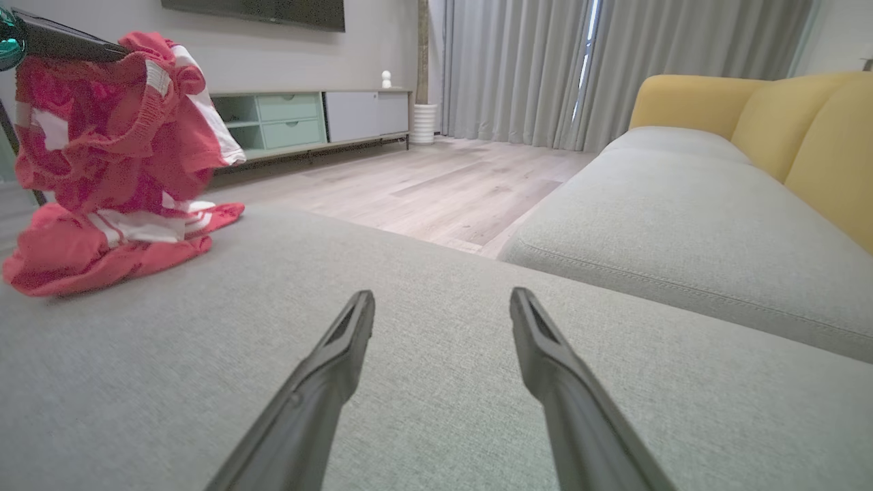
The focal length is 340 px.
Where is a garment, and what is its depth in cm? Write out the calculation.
Location: (125, 137)
Endpoints: (88, 63), (137, 275)
Size in the image = √((137 - 88)² + (275 - 63)²) = 218 px
True size ≈ 18.5 cm
Distance from the camera = focal length · true size / size in the image = 340 · 18.5 / 218 = 28.9 cm
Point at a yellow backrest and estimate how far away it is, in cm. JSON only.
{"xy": [783, 104], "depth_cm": 125.0}
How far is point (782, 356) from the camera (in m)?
0.243
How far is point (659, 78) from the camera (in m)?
2.147
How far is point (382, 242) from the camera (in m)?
0.415
